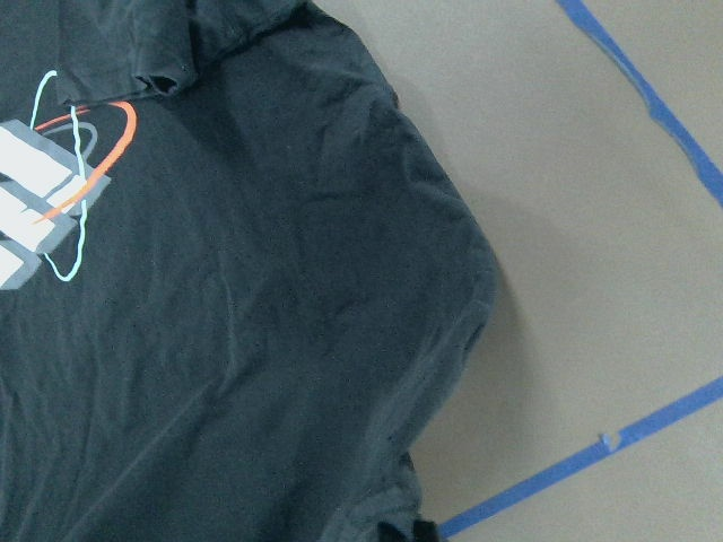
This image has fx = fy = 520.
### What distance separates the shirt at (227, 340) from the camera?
37.6 centimeters

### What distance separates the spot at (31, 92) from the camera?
42.9 centimeters

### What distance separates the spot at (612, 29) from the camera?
28.6 centimeters

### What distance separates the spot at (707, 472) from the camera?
29.3 centimeters

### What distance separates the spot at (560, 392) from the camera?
31.5 centimeters

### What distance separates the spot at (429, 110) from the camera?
32.3 centimeters

